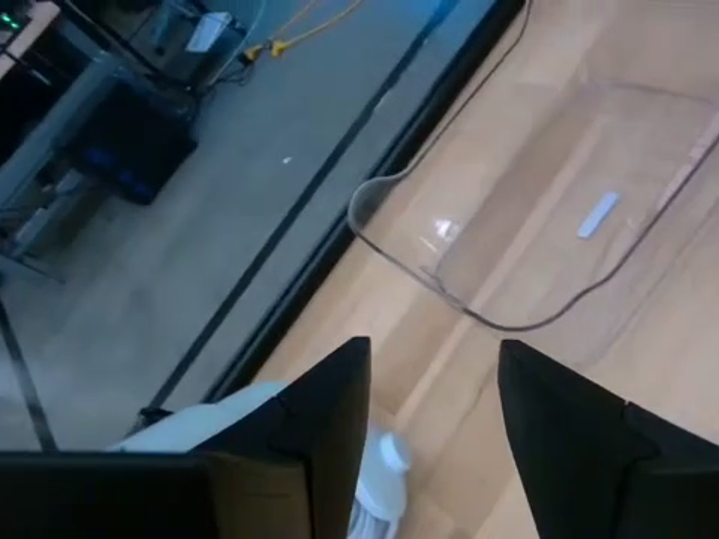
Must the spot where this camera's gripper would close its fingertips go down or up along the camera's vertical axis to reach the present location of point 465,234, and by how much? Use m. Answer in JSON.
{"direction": "up", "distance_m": 0.050}

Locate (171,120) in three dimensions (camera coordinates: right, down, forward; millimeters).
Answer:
(-1027, -819, 2723)

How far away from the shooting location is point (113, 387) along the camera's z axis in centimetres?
213.7

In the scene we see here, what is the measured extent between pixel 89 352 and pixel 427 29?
218.1 centimetres

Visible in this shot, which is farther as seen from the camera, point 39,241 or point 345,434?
point 39,241

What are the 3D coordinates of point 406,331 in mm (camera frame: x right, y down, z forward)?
(39, 50, 390)

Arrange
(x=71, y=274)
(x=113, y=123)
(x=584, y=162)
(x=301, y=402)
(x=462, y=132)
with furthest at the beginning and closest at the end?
(x=71, y=274), (x=113, y=123), (x=462, y=132), (x=584, y=162), (x=301, y=402)

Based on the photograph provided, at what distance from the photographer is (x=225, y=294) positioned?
2.020 meters

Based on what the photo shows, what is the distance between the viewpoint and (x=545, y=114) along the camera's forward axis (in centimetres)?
41.7

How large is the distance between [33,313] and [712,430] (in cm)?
339.1

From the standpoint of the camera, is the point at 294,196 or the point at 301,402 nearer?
the point at 301,402

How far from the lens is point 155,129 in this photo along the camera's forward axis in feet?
8.811

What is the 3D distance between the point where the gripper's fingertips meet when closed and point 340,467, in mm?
41

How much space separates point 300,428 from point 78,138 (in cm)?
285.4

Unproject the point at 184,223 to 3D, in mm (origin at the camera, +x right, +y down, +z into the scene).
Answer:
(-865, -228, 2471)

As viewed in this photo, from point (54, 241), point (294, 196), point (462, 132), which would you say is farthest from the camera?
point (54, 241)

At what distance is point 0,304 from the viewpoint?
324.0 cm

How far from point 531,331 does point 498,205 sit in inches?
4.62

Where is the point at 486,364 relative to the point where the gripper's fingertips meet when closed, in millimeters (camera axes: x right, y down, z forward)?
(74, 47, 230)

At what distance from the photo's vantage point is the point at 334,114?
2.217 metres

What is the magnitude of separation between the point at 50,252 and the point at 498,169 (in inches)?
134.34

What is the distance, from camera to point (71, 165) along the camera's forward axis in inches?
100.56

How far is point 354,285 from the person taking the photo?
1.460 feet

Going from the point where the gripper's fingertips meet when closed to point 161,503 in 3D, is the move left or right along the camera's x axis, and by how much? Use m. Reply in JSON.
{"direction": "left", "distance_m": 0.031}

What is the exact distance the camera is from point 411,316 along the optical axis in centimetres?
39.4

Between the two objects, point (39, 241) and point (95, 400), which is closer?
point (95, 400)

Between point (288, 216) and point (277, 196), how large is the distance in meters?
0.159
